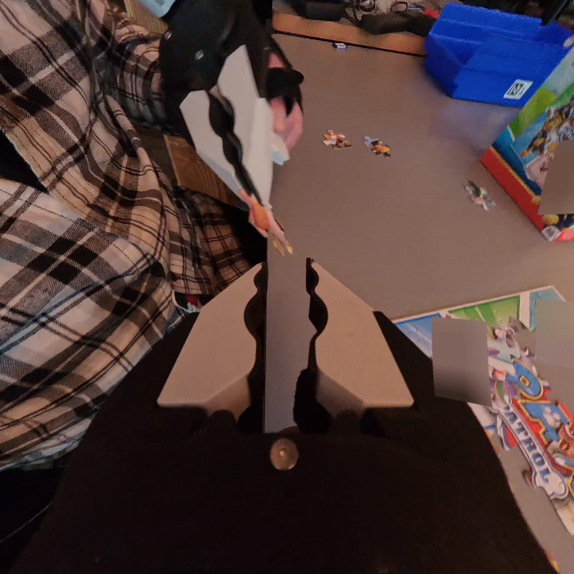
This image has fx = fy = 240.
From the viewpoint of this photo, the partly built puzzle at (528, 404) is 207 mm away.
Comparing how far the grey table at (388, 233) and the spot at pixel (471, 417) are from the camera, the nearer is the spot at pixel (471, 417).
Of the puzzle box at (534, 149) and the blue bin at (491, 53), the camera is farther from the blue bin.
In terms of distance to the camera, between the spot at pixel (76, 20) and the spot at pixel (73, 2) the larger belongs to the spot at pixel (73, 2).
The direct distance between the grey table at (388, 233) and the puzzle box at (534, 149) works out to 252 mm.
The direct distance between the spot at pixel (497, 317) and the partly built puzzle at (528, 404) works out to 82 mm.
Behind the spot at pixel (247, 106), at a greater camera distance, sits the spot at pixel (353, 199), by 161 mm.
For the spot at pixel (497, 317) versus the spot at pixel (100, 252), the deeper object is the spot at pixel (497, 317).
